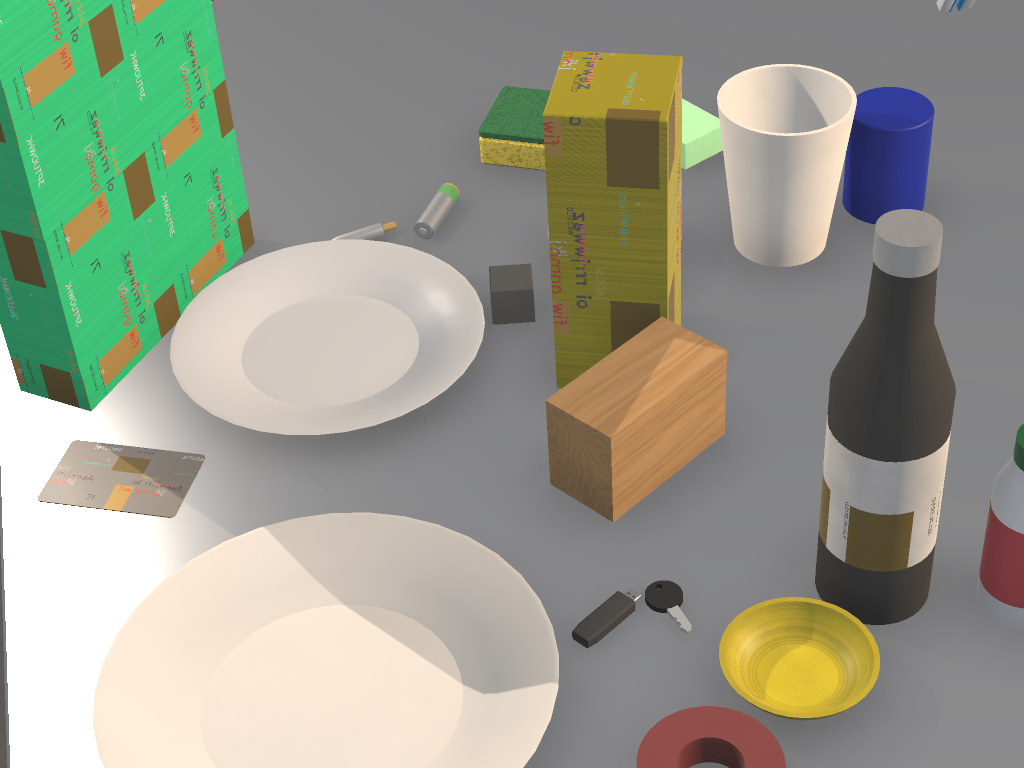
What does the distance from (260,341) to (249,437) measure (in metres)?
0.09

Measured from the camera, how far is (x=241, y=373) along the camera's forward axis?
3.654 feet

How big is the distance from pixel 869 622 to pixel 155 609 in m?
0.37

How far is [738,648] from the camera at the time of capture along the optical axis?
0.91 m

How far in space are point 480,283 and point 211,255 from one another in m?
0.18

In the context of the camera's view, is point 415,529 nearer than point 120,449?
Yes

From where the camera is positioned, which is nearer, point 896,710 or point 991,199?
point 896,710

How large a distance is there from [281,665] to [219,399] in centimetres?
21.3

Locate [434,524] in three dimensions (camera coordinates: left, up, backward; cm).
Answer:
(4.2, -7.6, -97.2)

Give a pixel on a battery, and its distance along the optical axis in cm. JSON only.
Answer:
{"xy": [436, 211], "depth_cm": 122.4}

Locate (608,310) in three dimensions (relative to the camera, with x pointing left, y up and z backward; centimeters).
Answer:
(-5.7, 4.3, -104.6)

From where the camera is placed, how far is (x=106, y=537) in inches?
39.94

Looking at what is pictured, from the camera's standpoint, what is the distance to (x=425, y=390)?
107.5 cm

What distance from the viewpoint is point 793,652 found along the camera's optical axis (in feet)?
3.00

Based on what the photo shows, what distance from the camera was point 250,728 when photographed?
0.90 m

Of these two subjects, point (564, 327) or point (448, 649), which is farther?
point (564, 327)

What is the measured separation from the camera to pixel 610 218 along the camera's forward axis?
1004mm

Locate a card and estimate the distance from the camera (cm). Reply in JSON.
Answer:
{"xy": [122, 478], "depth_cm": 105.1}

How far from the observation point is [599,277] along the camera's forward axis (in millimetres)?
1032
